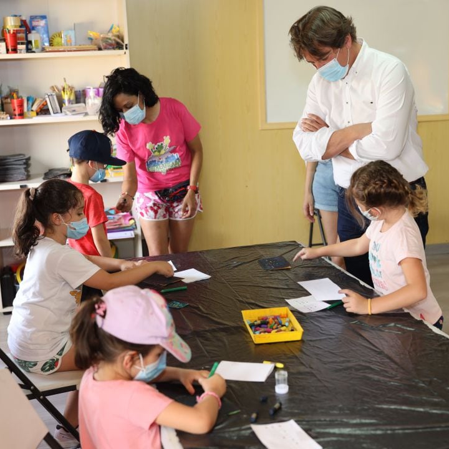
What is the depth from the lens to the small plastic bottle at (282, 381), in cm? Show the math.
Opposite edges: (281, 368), (282, 394)
Actual size parallel to the image plane ≈ 6.7 cm
Size in the image = √((282 - 281)² + (394 - 368)²) = 26 px
Focal length ≈ 630 px
Depth = focal length × actual size / size in the image = 630 × 6.7 / 26 = 162.3 cm
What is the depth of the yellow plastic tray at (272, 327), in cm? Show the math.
Opposite edges: (246, 327), (299, 323)
Actual size parallel to the image plane ≈ 15.9 cm
Size in the image = √((299 - 246)² + (327 - 323)²) = 53 px
Depth = focal length × actual size / size in the image = 630 × 15.9 / 53 = 189.0 cm
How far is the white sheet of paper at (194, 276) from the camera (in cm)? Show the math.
Opposite edges: (173, 275), (210, 276)
Actual size parallel to the image plane ≈ 15.1 cm
Size in the image = √((210 - 173)² + (276 - 275)²) = 37 px
Depth = focal length × actual size / size in the image = 630 × 15.1 / 37 = 257.1 cm
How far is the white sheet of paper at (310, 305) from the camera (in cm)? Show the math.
Opposite edges: (285, 300), (329, 304)
Actual size parallel to the image plane ≈ 15.0 cm
Size in the image = √((329 - 285)² + (304 - 300)²) = 44 px
Depth = focal length × actual size / size in the image = 630 × 15.0 / 44 = 214.8 cm
